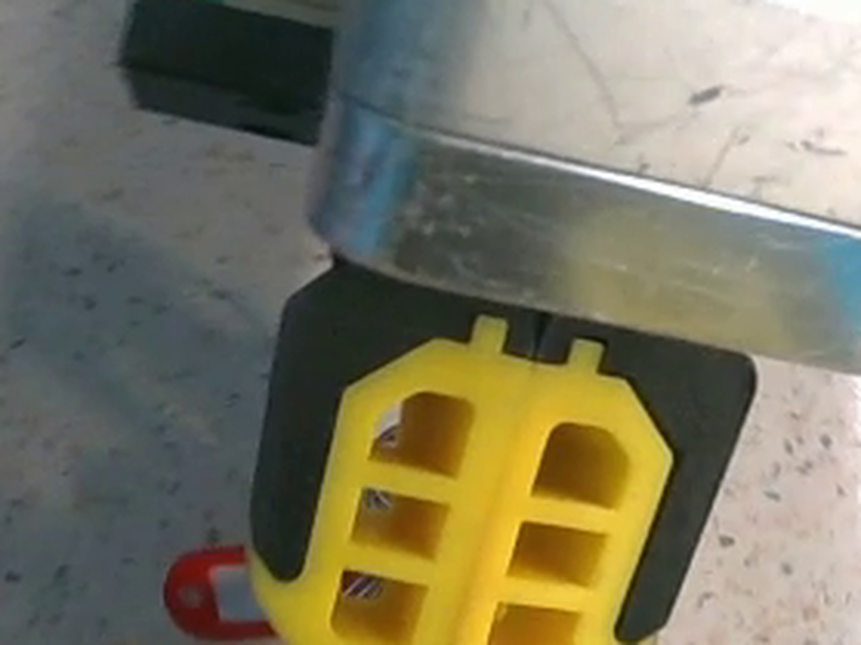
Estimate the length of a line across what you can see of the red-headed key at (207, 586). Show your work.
Actual span ≈ 2.2 cm
Endpoints: (195, 549), (225, 640)
Apparent span = √((225 - 195)² + (640 - 549)²) = 96 px
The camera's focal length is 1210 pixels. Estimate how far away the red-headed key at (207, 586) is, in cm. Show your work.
Distance = focal length × actual span / apparent span = 1210 × 2.2 / 96 = 27.7 cm
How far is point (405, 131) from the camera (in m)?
0.07
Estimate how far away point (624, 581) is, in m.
0.14
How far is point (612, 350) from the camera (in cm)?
13.3
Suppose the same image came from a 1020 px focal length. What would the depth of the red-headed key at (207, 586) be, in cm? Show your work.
Distance = focal length × actual span / apparent span = 1020 × 2.2 / 96 = 23.4 cm
